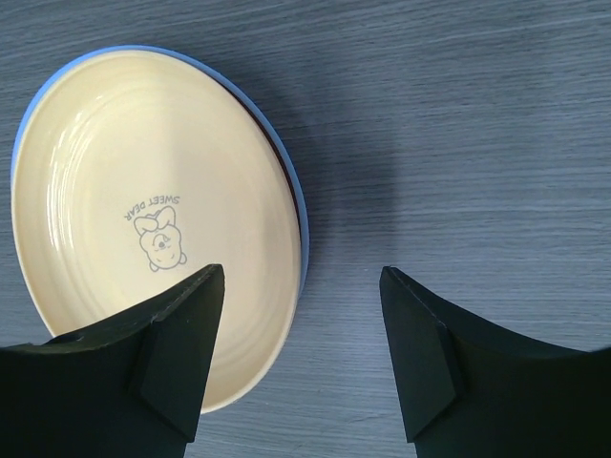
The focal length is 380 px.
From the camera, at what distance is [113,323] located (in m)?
0.086

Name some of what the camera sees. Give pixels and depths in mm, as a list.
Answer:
- light blue plate (303, 234): 185 mm
- yellow plate (144, 211): 229 mm
- table (458, 114): 193 mm

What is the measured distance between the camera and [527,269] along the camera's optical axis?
201mm

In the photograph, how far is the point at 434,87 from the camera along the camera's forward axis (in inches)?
7.61

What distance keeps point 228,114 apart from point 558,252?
18.5 centimetres

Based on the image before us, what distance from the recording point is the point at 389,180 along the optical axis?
209 mm

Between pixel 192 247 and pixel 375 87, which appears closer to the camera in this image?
pixel 375 87

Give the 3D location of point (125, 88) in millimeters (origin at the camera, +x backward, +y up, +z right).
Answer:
(-203, 77, -99)

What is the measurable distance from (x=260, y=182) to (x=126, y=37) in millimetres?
132

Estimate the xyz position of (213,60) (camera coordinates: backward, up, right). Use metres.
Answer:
(-0.219, 0.099, -0.055)

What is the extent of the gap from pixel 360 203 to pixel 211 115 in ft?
0.309

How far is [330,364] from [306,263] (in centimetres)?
8.6

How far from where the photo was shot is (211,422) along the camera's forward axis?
0.274 meters

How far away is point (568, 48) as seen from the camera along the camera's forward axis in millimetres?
176

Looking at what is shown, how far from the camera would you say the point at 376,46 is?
19.6 centimetres

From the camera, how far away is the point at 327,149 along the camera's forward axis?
0.213 m

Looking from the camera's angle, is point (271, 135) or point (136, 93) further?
point (136, 93)

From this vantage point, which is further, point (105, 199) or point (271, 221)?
point (105, 199)
